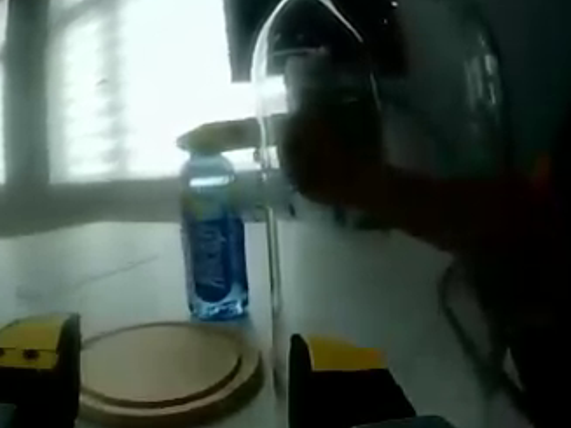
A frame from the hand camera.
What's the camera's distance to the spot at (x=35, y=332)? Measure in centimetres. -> 8.3 centimeters
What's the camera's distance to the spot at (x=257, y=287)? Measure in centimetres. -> 53.3 centimeters
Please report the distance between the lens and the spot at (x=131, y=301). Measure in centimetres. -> 46.8 centimeters
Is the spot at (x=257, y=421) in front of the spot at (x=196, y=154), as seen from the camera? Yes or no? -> Yes
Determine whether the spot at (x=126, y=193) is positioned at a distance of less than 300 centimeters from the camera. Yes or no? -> Yes
